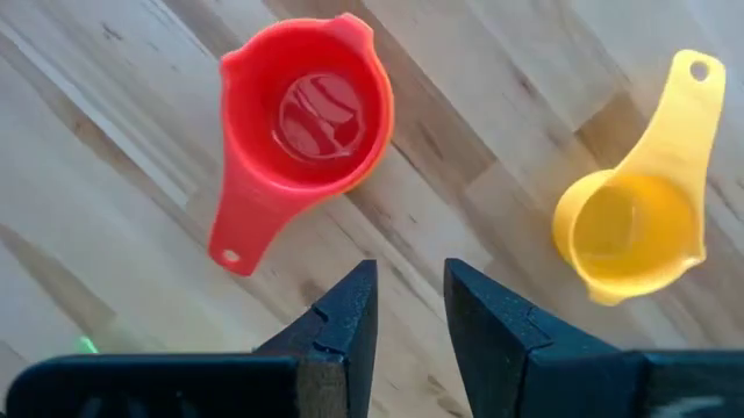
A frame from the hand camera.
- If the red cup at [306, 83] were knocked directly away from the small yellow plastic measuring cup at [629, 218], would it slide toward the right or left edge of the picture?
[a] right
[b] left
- b
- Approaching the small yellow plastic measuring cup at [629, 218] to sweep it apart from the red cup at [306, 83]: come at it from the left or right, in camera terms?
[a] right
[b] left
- b
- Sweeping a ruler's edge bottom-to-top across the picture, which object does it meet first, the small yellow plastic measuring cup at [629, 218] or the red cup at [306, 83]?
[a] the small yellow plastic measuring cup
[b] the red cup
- a
